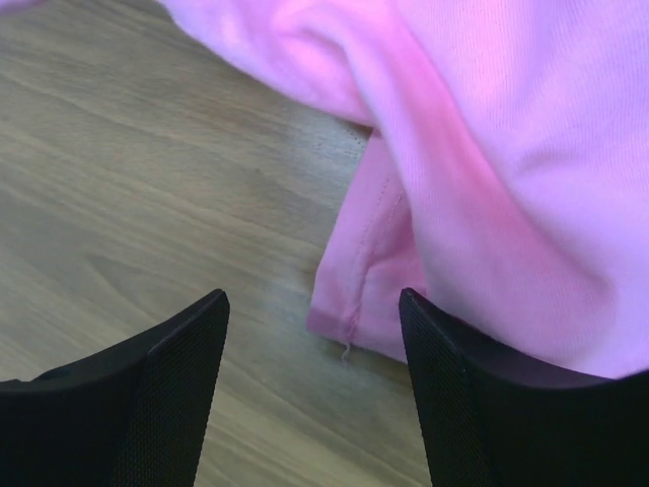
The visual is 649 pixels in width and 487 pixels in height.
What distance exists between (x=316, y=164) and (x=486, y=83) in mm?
77

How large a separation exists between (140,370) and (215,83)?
151 millimetres

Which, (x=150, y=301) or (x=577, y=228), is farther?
(x=150, y=301)

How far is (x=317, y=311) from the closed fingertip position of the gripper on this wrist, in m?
0.021

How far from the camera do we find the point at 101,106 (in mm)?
217

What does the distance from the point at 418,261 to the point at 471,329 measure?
4.9cm

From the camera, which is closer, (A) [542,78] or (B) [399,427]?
(A) [542,78]

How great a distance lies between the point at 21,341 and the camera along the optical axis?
258 mm

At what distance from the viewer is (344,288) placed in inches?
6.28

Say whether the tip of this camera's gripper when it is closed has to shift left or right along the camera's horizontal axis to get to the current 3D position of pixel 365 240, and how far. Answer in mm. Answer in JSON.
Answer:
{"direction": "right", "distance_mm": 21}

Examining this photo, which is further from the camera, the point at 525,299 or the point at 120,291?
the point at 120,291

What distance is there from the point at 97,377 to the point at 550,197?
11.7 cm

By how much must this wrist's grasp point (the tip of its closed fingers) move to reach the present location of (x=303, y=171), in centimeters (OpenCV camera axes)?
(-0.4, -5.2, 2.8)

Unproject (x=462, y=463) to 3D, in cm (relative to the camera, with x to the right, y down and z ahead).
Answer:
(2.8, 4.4, 8.0)

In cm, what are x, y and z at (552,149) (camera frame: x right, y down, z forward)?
(6.3, -2.7, 11.1)

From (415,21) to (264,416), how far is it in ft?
0.589

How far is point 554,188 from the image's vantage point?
0.364 ft

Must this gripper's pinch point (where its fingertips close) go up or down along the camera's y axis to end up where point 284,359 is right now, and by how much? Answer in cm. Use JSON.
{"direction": "down", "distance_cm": 3.4}

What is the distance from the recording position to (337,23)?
13.4 centimetres

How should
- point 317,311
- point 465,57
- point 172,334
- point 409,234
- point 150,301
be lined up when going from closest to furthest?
point 172,334
point 465,57
point 409,234
point 317,311
point 150,301

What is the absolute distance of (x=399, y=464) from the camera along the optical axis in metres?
0.171

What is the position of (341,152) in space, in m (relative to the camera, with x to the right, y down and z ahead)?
(0.006, -0.040, 0.170)

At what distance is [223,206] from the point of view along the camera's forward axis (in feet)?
0.634

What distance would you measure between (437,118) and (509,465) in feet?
0.323

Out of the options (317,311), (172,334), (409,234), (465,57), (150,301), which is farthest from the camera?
(150,301)

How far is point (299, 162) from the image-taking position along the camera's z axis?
17.7 centimetres

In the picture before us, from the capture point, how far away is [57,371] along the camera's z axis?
77 millimetres
